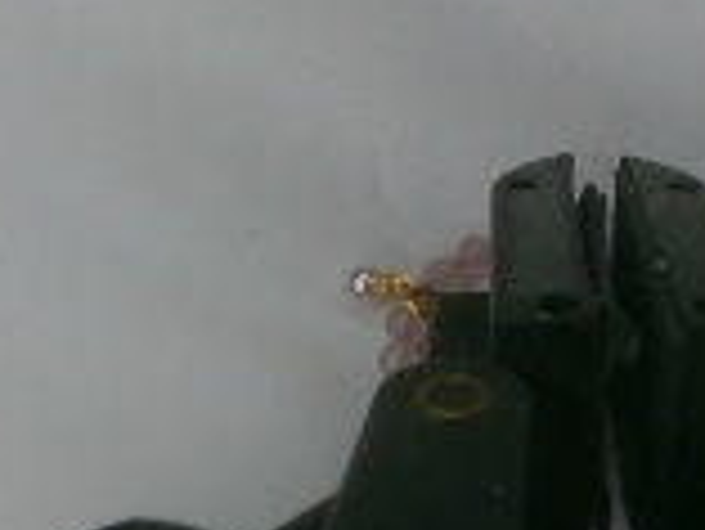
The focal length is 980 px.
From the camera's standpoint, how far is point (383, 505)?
0.06 metres

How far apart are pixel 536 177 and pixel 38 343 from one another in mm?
62

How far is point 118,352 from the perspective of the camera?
4.71 inches

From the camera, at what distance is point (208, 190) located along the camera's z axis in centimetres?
12.5

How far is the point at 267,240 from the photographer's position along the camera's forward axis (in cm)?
12.2

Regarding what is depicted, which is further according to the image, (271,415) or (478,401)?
(271,415)

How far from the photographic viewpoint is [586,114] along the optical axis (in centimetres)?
12.1

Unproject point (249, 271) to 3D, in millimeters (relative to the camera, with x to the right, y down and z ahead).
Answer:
(-12, 1, 121)

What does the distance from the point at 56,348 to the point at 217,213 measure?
0.95 inches

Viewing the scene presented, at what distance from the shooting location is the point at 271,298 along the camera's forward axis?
119mm

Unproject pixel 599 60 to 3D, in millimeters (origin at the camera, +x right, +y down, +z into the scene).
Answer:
(32, -27, 124)

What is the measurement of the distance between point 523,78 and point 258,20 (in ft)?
0.12

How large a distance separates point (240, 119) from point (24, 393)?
41 millimetres

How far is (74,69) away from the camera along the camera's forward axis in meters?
0.13

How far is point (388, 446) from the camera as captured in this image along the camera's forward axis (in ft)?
0.22

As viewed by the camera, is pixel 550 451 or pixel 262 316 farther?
pixel 262 316

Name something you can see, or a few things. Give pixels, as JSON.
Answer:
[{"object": "gold clasp", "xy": [415, 289]}]
